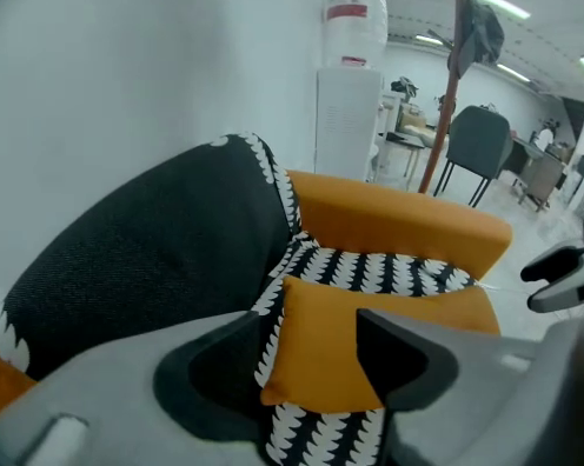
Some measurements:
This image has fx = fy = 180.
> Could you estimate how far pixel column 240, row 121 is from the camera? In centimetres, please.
35.2 centimetres
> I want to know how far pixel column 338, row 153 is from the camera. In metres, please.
0.820 metres
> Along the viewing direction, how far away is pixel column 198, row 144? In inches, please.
10.9 inches
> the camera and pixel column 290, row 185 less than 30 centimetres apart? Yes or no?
no
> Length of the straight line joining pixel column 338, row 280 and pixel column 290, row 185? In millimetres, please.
236 millimetres
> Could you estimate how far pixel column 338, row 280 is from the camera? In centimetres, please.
35.6 centimetres
